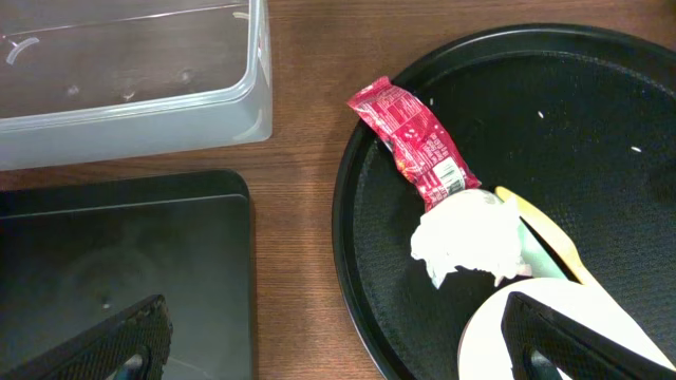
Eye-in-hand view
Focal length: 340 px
(1) If the camera had to dodge the white tissue, which way should it dodge, left or right?
Solution: left
(2) If a spotlight crossed the photo starting at the right edge, would it light the white tissue before or after lighting the centre?
Solution: before
